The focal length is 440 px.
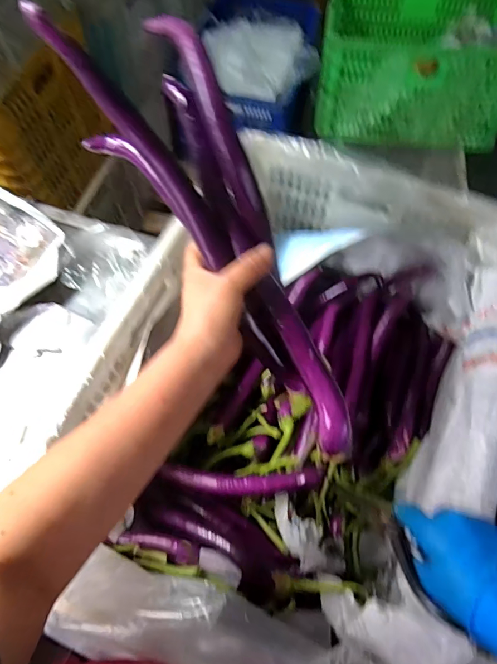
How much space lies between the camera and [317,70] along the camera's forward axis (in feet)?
4.778

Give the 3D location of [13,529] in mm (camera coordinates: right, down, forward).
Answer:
(-148, 124, 279)

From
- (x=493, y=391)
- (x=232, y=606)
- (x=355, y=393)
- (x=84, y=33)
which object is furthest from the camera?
(x=84, y=33)

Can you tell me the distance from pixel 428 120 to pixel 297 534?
137.1 centimetres

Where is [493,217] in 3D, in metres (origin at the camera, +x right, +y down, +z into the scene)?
(0.323, -0.150, 0.583)

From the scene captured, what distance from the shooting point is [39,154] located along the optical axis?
100.7 centimetres

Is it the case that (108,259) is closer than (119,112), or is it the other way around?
(119,112)

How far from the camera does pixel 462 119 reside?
4.511 feet

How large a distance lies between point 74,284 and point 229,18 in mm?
1432

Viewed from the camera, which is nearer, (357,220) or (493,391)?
(493,391)

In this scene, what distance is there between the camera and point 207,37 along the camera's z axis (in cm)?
151.4

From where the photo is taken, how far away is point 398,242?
0.678m

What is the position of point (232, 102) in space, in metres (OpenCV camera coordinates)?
(-0.049, -0.709, 1.373)

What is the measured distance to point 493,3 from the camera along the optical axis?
54.99 inches

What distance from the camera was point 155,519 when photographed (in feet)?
1.918

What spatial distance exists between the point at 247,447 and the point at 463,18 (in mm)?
1630

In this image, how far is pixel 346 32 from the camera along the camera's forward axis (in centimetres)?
154.5

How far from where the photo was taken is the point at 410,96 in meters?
1.371

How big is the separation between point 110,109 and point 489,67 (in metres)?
1.331

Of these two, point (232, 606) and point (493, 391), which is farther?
point (493, 391)

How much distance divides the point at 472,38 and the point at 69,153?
135.5cm

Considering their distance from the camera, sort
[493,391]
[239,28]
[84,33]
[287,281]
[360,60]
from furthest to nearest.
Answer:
[239,28]
[360,60]
[84,33]
[287,281]
[493,391]

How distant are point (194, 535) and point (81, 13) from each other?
3.765 ft
